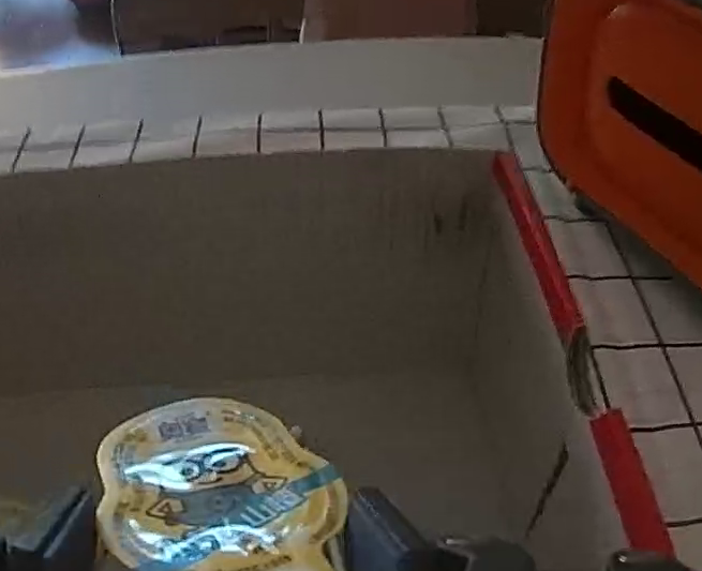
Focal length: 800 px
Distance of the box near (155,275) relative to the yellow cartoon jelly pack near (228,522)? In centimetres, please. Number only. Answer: 16.1
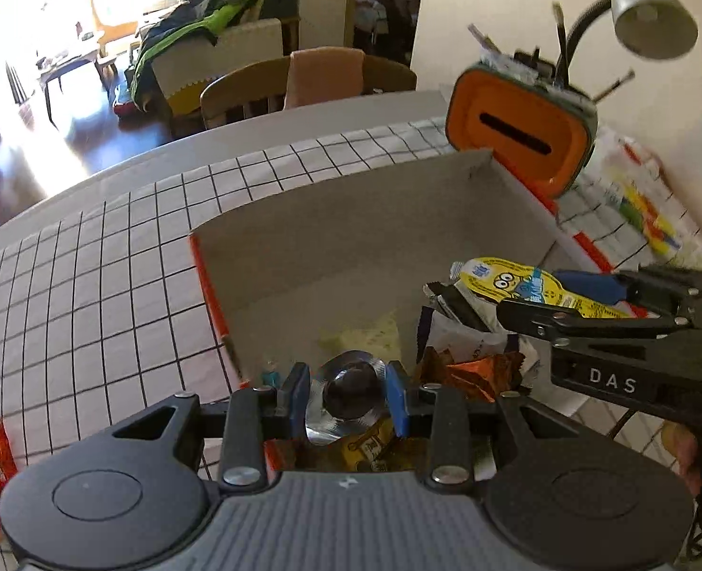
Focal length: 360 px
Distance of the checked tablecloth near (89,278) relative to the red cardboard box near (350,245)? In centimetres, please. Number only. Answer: 28.3
